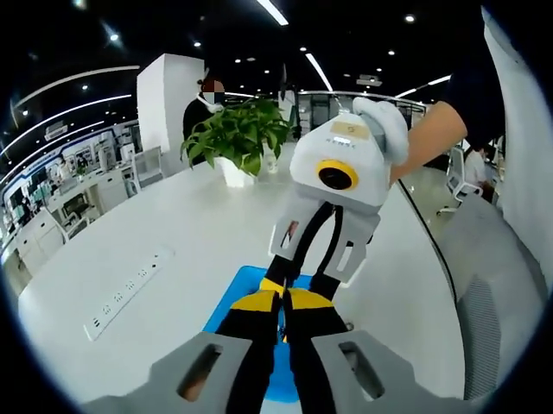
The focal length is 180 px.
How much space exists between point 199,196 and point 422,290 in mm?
715

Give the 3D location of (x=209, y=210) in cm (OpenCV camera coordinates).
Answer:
(-21.3, 0.9, 52.4)

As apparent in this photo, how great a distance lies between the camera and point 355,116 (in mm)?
110

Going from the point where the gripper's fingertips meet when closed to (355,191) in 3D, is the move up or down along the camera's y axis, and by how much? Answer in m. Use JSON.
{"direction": "up", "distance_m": 0.070}

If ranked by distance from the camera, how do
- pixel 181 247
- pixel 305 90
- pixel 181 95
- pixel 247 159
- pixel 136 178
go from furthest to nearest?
pixel 305 90 → pixel 181 95 → pixel 136 178 → pixel 247 159 → pixel 181 247

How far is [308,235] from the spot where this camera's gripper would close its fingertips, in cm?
5.5

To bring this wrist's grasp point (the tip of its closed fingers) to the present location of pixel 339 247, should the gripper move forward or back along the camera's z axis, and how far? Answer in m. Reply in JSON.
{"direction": "forward", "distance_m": 0.022}

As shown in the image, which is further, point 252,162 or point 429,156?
point 252,162

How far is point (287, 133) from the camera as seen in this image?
60.3 centimetres

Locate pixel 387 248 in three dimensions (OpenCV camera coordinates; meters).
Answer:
(0.226, 0.086, 0.329)

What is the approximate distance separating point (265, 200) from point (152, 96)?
326.2 cm

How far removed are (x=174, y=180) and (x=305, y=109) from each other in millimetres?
5839

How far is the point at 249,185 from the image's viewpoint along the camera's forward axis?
0.69 metres

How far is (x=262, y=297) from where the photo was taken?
3.92 inches

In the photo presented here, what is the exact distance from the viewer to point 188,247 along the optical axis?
372 mm

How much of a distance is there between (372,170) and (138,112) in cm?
399.6

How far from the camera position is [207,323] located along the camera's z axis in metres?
0.17

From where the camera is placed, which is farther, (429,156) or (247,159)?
(247,159)

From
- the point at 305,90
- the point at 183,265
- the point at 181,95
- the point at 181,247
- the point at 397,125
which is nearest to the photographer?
the point at 397,125

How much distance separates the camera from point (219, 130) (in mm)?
529

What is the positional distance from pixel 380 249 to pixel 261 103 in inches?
23.07

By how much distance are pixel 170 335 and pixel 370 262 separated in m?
0.36

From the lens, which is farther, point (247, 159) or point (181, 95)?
point (181, 95)

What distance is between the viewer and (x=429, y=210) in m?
1.96

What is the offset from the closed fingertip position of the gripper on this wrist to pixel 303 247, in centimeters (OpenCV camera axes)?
(1.7, -2.5, 3.6)

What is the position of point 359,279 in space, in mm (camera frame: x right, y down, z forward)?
(134, 122, 272)

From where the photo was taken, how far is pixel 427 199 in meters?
2.23
